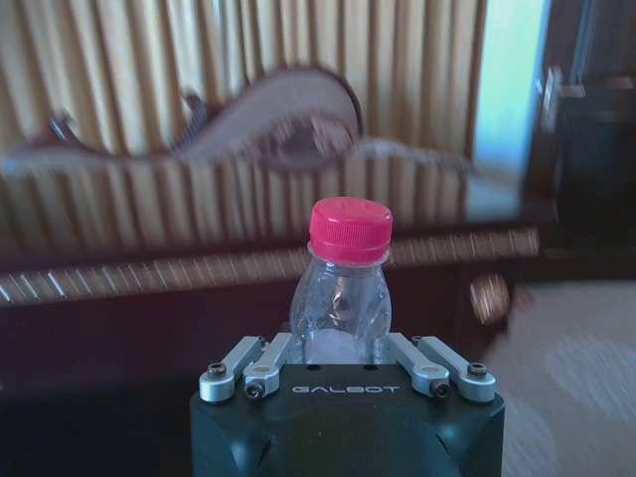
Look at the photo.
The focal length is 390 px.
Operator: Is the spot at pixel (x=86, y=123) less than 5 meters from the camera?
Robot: Yes
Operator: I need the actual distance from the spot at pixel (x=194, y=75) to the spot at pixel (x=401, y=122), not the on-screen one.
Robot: I get 1.23 meters.
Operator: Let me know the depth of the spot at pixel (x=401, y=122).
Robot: That's 2.36 meters.
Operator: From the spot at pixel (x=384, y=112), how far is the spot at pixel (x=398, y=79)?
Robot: Around 0.20 meters, point to point.
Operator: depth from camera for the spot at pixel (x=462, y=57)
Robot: It's 2.19 meters away.
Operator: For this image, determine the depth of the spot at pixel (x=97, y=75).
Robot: Looks like 2.08 meters.
